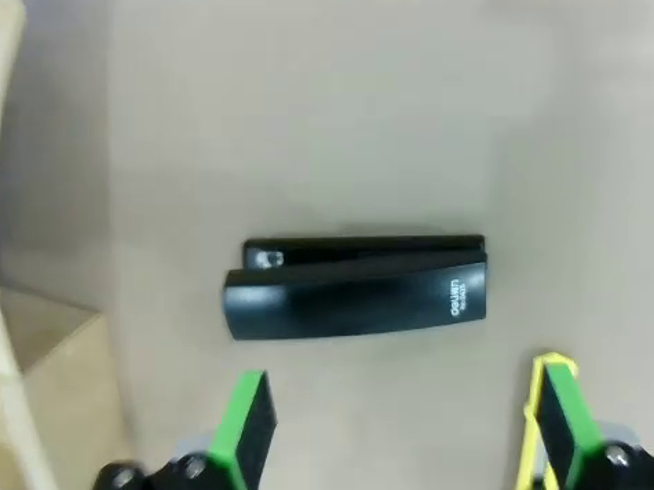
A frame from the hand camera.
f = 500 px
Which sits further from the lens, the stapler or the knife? knife
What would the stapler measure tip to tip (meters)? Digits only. 0.110
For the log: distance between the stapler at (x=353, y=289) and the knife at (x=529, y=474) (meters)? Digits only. 0.169
